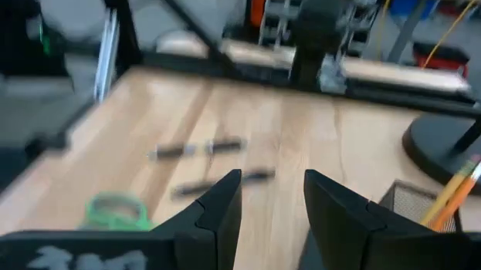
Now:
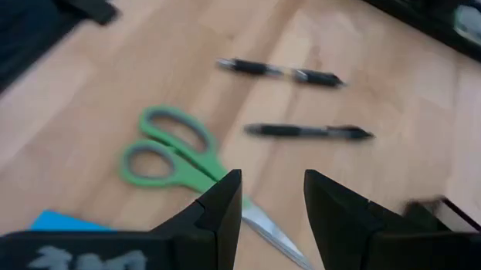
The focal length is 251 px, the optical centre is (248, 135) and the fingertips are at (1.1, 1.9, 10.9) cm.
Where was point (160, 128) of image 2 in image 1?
[101, 213]
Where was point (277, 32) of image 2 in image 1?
[191, 124]
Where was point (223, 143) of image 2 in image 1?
[153, 211]
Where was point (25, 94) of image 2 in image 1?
out of view
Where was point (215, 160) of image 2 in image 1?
[147, 223]
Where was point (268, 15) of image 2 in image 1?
[183, 116]
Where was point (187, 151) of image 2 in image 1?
[123, 223]
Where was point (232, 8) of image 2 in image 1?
[156, 118]
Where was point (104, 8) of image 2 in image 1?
[59, 142]
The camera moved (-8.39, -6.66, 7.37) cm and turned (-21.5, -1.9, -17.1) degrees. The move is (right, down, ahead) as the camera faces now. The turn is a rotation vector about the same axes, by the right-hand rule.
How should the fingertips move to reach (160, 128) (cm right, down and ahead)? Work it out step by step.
Match in image 1: (101, 213)
Lens distortion: small
Corrected for the turn = (101, 213) rotated by (21.5, 1.9, 17.1) degrees = (112, 74)
Shift in y = 74 - 128 = -54 px
Pixels from centre = 74 - 135 = -61 px
Depth = (focal length * move down - pixels from centre * move ahead) / shift = (251 * (-6.66) - (-61) * 7.37) / (-54) = (-1671.66 - (-449.57)) / (-54) = -1222.09 / (-54) = 22.6 cm
Right of the camera = (x - centre x) * depth / focal length = (160 - 248) * 22.6 / 251 = -7.9 cm
Down from the camera = (y - centre y) * depth / focal length = (128 - 135) * 22.6 / 251 = -0.6 cm
From the fingertips = (right, down, depth) - fingertips = (-7.9, -0.6, 22.6) - (1.1, 1.9, 10.9) = (-9.0, -2.5, 11.7) cm
Between the fingers? no
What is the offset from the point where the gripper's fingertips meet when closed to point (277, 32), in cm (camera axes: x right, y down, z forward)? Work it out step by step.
Match in image 1: (191, 124)
Lens distortion: small
Corrected for the turn = (191, 124) rotated by (21.5, 1.9, 17.1) degrees = (215, 8)
Shift in x = 215 - 277 = -62 px
Pixels from centre = 215 - 248 = -33 px
Depth = (focal length * move right - pixels from centre * move ahead) / shift = (251 * (-8.39) - (-33) * 7.37) / (-62) = (-2105.89 - (-243.21)) / (-62) = -1862.68 / (-62) = 30.0 cm
Right of the camera: about 3.6 cm
Down from the camera: about -12.4 cm
From the fingertips = (right, down, depth) - fingertips = (3.6, -12.4, 30.0) - (1.1, 1.9, 10.9) = (2.5, -14.3, 19.1) cm
Between the fingers? no
